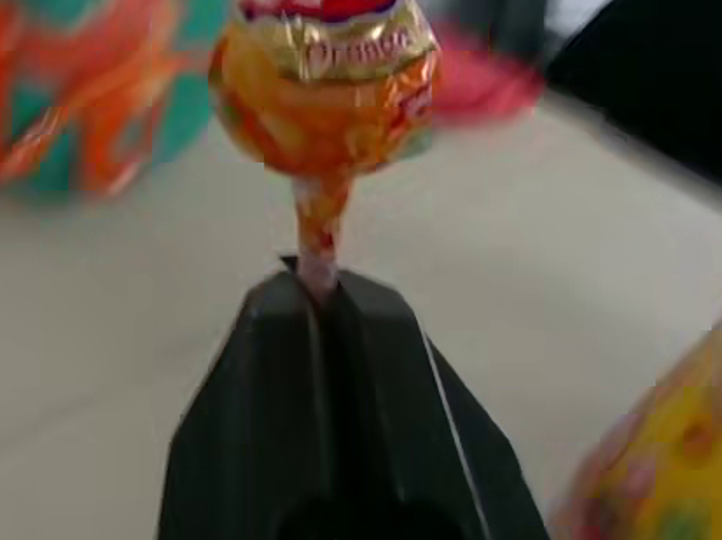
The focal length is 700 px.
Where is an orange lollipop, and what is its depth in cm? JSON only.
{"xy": [326, 63], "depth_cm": 8.4}
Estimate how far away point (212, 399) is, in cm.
6.9
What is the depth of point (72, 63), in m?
0.380
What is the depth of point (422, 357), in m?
0.072
